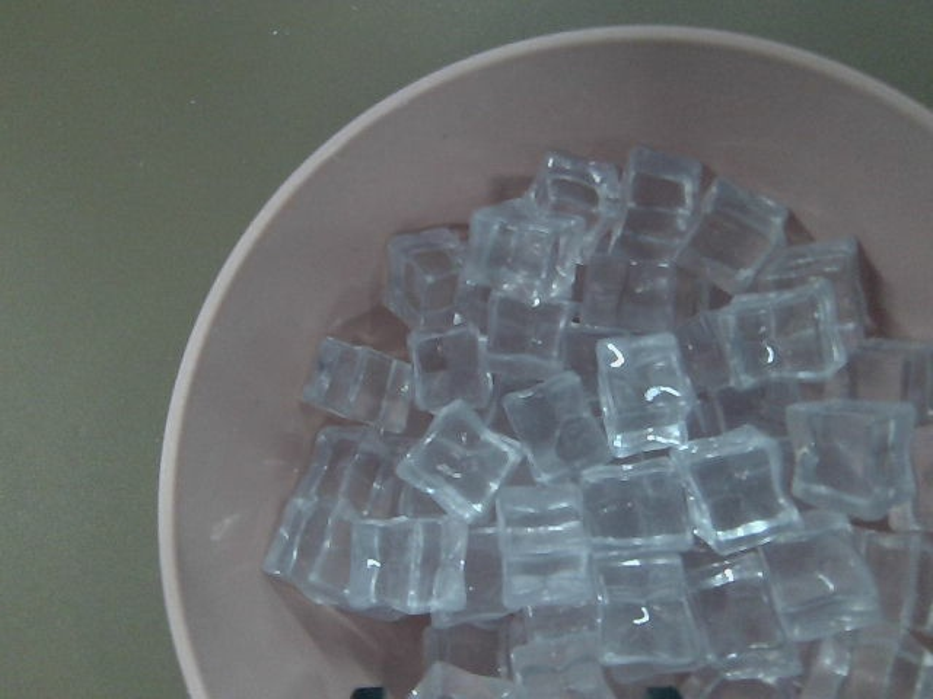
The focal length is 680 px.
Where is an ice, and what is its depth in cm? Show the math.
Location: (853, 472)
Opposite edges: (850, 401), (850, 514)
Size in pixels = 514 − 401 = 113 px
Real size ≈ 2.7 cm
Depth = focal length × real size / size in pixels = 680 × 2.7 / 113 = 16.2 cm
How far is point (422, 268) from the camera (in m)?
0.183
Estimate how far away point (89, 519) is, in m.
0.246
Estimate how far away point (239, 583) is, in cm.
15.6
